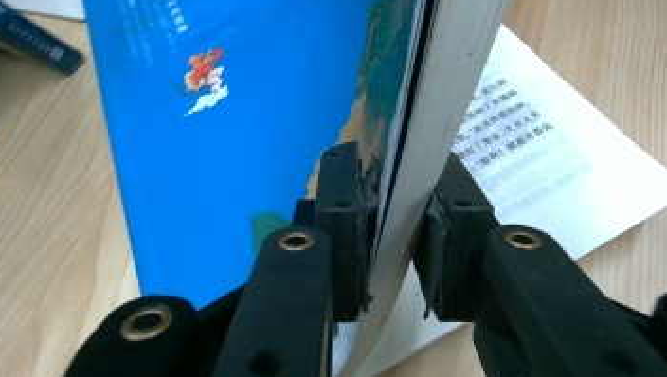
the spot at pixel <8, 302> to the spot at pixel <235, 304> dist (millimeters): 163
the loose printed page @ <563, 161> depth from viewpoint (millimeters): 160
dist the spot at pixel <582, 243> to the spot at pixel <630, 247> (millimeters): 16
